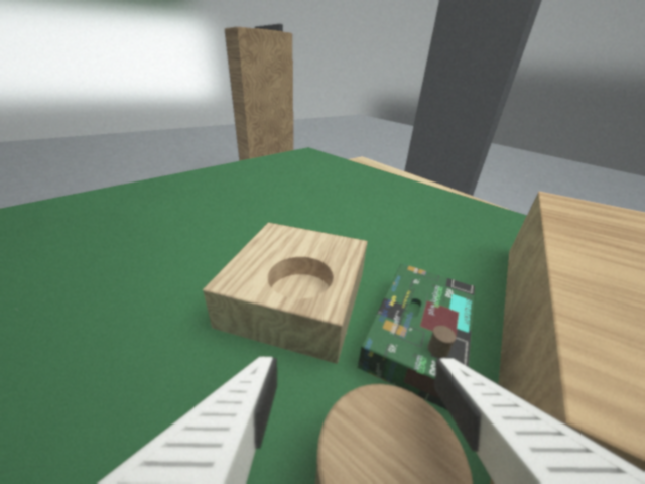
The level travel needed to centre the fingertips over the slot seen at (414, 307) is 66 millimetres.
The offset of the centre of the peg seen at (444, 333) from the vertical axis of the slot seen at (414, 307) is 26 millimetres.
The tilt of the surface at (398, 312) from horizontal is 0°.
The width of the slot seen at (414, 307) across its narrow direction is 6 millimetres.
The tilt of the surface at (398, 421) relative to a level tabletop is 0°.
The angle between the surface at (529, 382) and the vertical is 0°.
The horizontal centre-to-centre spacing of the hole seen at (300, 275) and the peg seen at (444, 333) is 74 millimetres.
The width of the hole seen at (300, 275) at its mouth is 35 millimetres.
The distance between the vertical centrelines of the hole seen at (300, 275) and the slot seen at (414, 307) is 62 millimetres.
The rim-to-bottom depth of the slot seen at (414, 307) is 4 millimetres.
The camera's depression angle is 32°.
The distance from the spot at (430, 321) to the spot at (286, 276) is 84 millimetres.
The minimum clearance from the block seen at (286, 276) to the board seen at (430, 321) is 10 millimetres.
